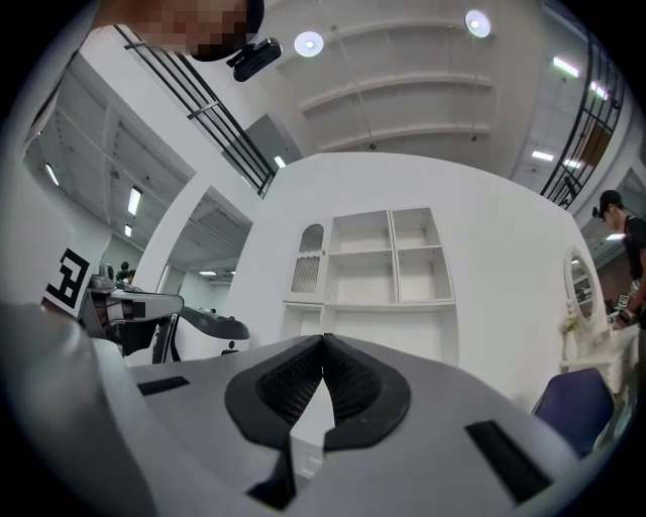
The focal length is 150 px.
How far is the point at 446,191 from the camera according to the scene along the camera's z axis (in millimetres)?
1060

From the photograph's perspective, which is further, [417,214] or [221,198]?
[221,198]

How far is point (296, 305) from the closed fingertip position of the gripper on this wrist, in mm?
844

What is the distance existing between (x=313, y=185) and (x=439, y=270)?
1.662 metres

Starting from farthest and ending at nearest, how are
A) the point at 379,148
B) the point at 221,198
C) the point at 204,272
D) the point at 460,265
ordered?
the point at 204,272 > the point at 379,148 > the point at 221,198 > the point at 460,265

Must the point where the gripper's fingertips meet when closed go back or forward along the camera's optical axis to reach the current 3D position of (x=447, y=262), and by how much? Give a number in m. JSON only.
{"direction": "forward", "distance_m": 0.559}

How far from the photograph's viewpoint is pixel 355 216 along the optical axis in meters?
1.052

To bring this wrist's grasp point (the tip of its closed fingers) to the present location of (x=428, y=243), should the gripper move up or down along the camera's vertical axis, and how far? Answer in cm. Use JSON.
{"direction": "up", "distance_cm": 16.3}

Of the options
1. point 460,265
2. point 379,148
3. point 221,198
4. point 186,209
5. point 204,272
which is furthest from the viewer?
point 204,272

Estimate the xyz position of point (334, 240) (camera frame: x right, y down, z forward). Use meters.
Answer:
(0.082, -0.133, 1.071)

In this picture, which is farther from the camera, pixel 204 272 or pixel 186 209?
pixel 204 272

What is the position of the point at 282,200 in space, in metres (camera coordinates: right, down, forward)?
(-0.554, -0.799, 1.939)

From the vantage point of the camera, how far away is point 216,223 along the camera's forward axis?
95.20 inches

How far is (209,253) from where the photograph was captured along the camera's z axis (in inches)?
144.74

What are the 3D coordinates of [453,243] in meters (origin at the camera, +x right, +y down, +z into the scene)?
(0.906, -0.109, 0.863)

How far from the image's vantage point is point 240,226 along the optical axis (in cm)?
226.2

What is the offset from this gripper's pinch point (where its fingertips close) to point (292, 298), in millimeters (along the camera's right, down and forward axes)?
(-184, 187, 807)

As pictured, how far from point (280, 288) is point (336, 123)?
496.2cm

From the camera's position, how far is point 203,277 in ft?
17.603

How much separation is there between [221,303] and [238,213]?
4.584m

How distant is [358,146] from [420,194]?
4.129 metres

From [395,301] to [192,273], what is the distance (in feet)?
23.066

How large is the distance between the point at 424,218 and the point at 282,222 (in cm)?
140.4

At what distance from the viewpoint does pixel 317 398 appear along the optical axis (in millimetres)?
623

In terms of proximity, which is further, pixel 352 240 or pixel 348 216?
pixel 352 240

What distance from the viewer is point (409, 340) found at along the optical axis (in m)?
0.771

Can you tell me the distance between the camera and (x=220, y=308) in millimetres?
4783
